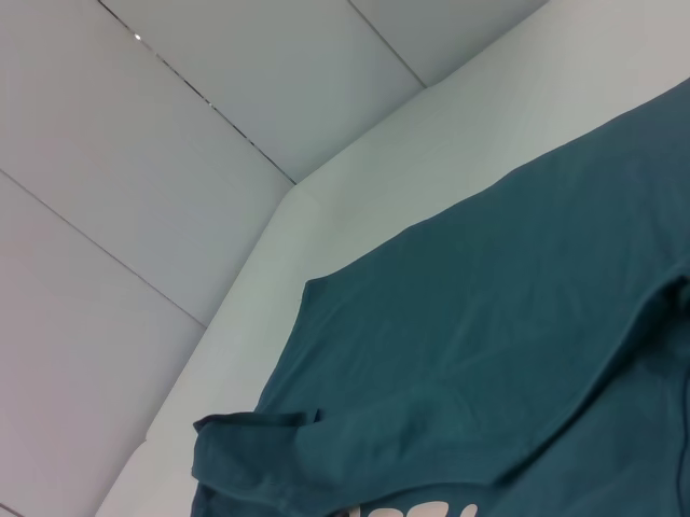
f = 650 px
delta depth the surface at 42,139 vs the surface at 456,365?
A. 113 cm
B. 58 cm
B.
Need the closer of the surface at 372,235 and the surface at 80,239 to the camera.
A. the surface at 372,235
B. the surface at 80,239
A.
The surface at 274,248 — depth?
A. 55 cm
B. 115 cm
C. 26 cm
B.
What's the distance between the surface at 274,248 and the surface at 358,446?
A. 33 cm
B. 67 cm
B.
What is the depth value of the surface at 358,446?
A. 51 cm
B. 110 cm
A.
